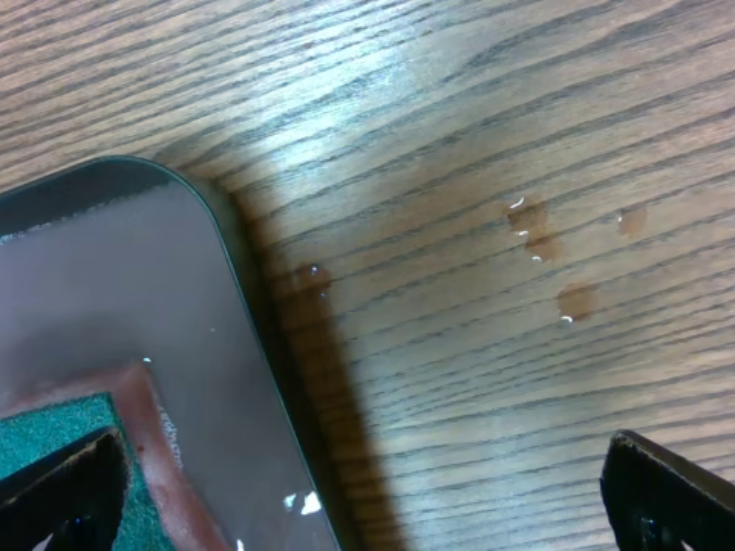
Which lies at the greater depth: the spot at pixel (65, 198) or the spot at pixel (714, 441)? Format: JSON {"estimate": "spot at pixel (714, 441)"}
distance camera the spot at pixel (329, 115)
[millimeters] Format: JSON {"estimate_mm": 157}
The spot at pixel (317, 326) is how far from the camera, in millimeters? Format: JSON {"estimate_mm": 174}
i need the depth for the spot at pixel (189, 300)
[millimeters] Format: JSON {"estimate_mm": 172}
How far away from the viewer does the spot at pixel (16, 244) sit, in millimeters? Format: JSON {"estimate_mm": 170}
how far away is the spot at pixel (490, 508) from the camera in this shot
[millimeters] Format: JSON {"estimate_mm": 189}
